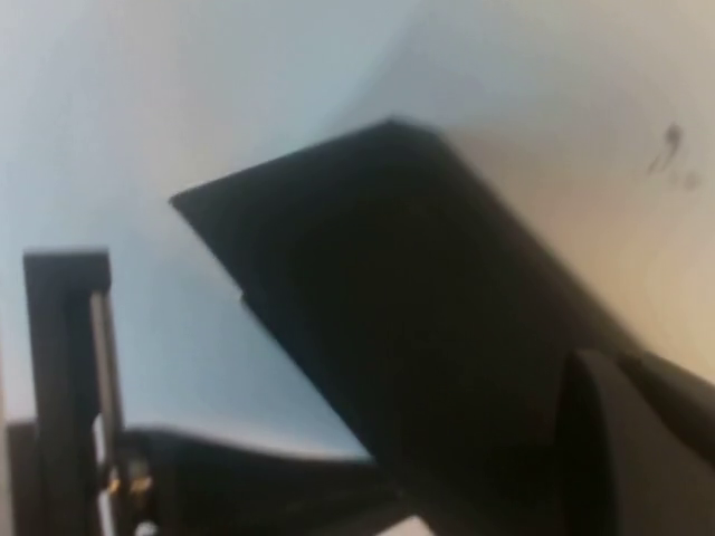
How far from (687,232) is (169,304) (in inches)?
7.01

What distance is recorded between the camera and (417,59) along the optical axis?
0.690 ft

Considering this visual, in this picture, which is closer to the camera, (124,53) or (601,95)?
(601,95)

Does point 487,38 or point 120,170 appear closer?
point 487,38

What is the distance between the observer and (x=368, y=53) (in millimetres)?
216

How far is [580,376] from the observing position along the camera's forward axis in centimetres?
10.5

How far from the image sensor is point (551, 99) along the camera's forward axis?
0.645 ft

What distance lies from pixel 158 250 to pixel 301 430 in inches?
3.41

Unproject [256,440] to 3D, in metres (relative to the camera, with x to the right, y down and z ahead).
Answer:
(-0.036, 0.058, 0.248)

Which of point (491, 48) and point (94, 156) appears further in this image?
point (94, 156)

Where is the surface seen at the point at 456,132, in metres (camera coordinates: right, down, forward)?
(0.031, -0.046, 0.209)

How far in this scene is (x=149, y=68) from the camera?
0.250m

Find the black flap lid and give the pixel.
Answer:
[391,314]

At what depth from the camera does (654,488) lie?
5.5 centimetres

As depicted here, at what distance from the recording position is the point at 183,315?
257 mm

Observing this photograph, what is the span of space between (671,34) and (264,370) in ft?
0.543

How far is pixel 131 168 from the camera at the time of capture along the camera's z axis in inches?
10.16

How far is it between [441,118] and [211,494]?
0.128 m
